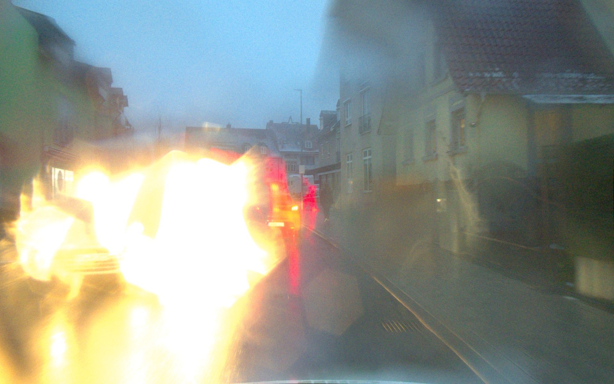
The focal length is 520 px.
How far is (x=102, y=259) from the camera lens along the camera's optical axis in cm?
828

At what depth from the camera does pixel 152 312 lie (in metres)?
8.62

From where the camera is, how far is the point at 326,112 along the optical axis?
57011mm

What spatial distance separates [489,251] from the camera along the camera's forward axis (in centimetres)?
1006

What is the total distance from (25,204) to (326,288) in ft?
62.0

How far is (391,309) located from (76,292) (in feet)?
16.1

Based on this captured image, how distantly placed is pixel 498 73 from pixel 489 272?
23.6 ft

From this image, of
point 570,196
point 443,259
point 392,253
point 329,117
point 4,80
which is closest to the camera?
point 570,196

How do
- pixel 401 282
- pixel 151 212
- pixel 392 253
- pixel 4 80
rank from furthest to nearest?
1. pixel 4 80
2. pixel 392 253
3. pixel 151 212
4. pixel 401 282

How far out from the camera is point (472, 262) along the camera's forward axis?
394 inches

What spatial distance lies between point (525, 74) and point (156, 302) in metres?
11.4

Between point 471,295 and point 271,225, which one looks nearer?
point 471,295

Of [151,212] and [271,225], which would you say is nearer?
[151,212]

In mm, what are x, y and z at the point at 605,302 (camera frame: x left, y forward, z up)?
(-3798, 6690, -1399)

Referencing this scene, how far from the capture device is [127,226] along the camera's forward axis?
8.54m

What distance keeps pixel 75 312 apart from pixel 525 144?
38.5 feet

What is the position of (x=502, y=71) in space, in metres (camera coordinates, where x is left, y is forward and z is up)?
(-5.27, 14.30, 3.10)

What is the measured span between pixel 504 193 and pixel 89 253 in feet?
30.2

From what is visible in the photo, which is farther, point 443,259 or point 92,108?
point 92,108

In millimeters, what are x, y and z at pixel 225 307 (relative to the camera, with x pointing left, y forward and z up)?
(1198, 7151, -1562)

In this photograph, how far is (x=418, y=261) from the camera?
10.5 m

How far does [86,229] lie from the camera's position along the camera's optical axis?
832cm

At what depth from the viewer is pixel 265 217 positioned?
51.8ft
